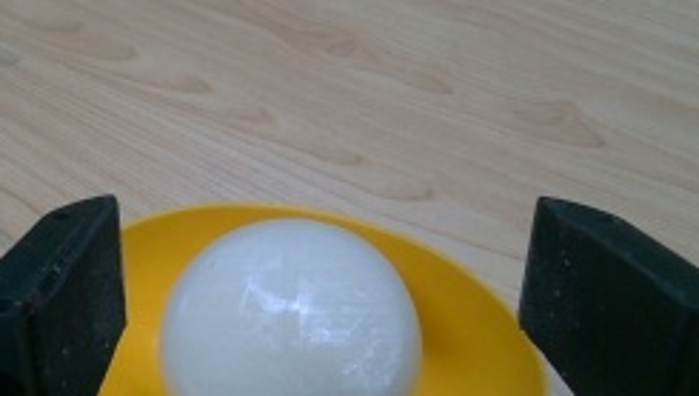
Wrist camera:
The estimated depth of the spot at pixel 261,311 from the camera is 14.7 centimetres.
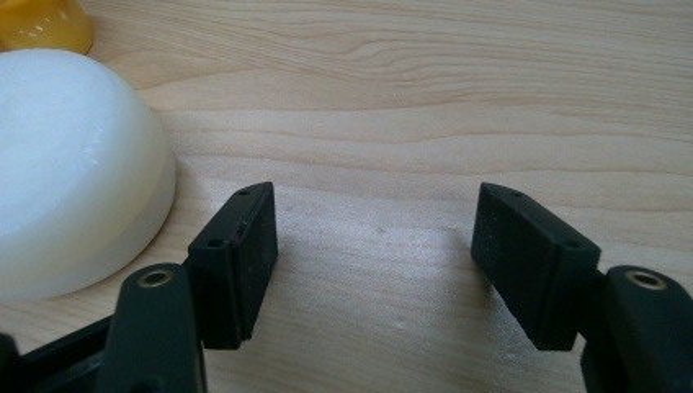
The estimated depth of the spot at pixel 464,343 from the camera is 9.5 centimetres.
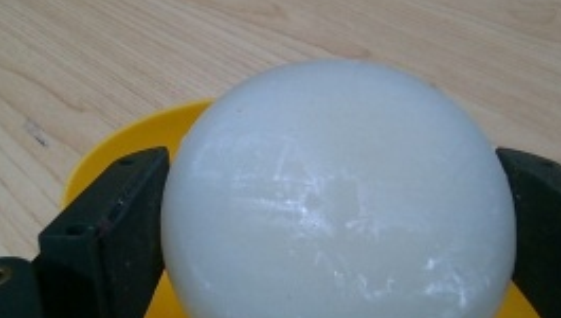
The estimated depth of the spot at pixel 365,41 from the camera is 21.1 centimetres.
